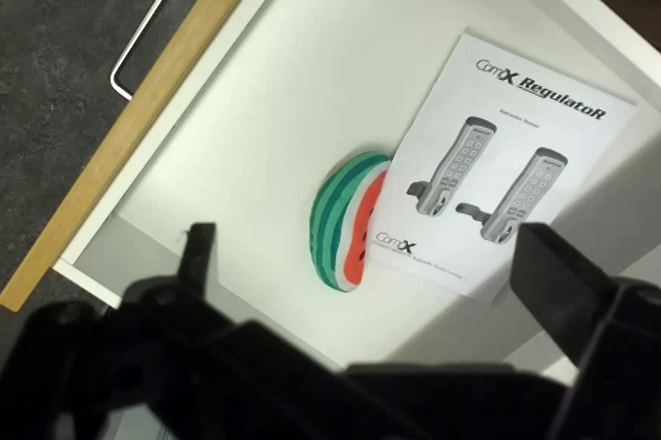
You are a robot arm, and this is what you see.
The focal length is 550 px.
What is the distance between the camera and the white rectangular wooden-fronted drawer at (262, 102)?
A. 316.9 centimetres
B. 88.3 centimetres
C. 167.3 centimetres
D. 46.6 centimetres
D
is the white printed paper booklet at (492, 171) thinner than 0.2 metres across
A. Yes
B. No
A
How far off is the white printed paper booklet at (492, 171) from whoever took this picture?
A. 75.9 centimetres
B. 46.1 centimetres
B
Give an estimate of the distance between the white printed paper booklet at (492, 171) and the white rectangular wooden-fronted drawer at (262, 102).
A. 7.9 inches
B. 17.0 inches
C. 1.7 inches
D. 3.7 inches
A
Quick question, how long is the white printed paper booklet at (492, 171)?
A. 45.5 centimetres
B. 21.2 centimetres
B
